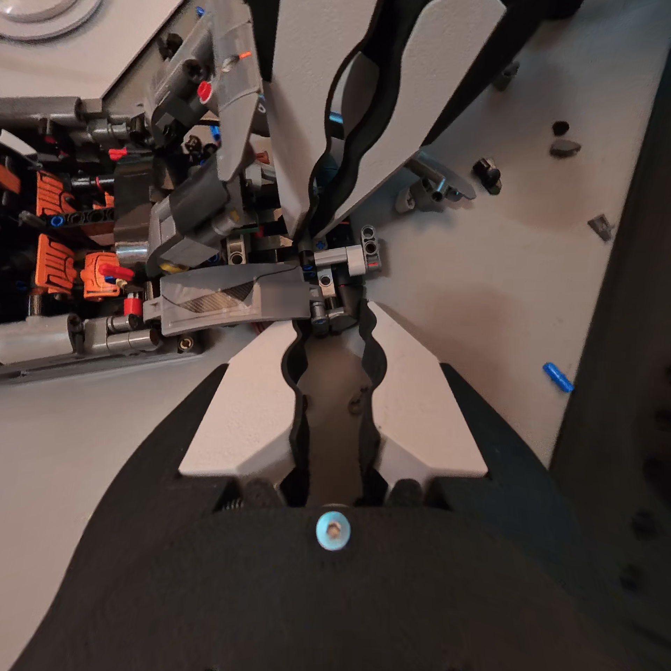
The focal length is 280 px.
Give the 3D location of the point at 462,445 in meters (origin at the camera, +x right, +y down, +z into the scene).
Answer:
(0.030, 0.026, 0.068)

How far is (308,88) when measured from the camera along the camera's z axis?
9.0cm

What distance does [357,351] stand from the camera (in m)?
0.15

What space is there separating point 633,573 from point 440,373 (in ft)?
0.40

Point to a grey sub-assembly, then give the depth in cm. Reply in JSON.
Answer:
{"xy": [432, 185], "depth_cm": 15.5}

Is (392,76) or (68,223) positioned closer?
(392,76)

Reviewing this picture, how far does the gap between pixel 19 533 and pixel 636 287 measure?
1.057 ft

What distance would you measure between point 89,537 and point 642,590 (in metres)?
0.19

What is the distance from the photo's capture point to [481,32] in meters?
0.09

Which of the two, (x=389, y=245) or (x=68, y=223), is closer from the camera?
(x=68, y=223)

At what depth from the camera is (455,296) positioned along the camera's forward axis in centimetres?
15.7

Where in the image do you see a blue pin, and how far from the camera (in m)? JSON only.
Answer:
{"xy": [558, 377], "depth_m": 0.143}

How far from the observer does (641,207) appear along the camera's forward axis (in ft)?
0.52

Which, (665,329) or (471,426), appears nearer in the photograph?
(471,426)

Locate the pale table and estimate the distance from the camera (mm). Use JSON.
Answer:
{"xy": [454, 326], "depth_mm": 154}

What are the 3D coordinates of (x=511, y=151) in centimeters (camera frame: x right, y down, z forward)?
(11.1, -11.6, 17.8)

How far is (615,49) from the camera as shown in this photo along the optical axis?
7.72 inches

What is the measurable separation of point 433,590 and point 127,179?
6.35 inches

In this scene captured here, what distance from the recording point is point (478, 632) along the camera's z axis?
39mm

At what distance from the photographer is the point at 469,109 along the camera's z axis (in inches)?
7.26
